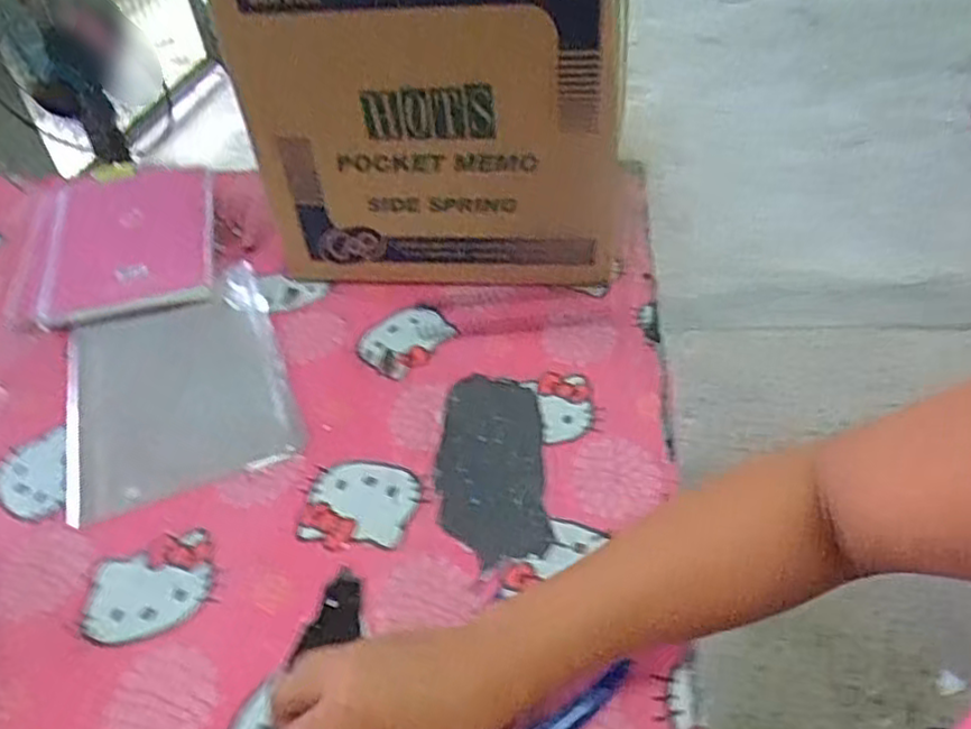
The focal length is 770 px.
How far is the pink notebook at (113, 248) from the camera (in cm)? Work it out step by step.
Endpoints: (43, 259), (212, 259)
Real size ~ 17.0 cm
Size in pixels = 212 - 43 = 169 px
Depth = focal length * real size / size in pixels = 770 * 17.0 / 169 = 77.5 cm
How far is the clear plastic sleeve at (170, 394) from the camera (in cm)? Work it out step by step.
Endpoints: (65, 441), (286, 367)
Real size ~ 19.2 cm
Size in pixels = sqrt((286 - 65)**2 + (441 - 367)**2) = 233 px
Depth = focal length * real size / size in pixels = 770 * 19.2 / 233 = 63.5 cm
